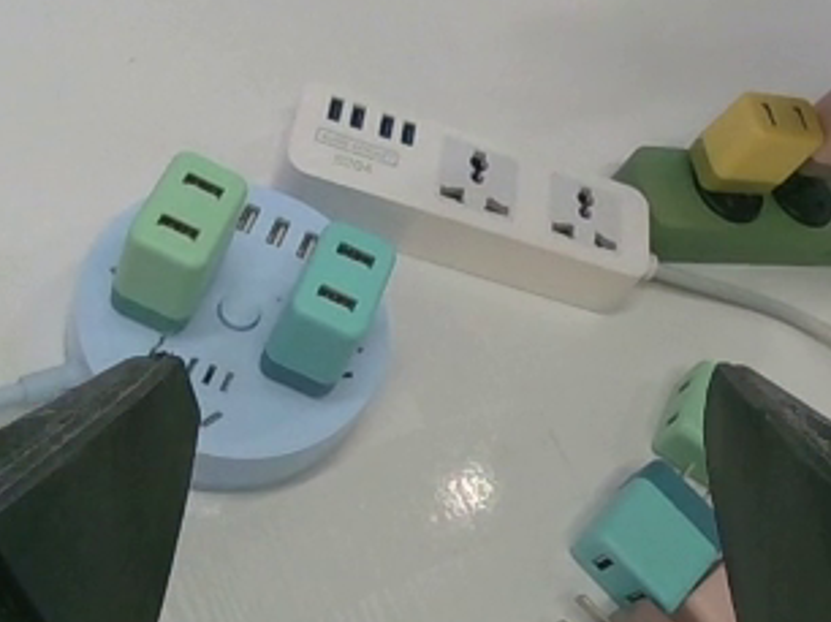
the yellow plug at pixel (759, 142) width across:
0.06 m.
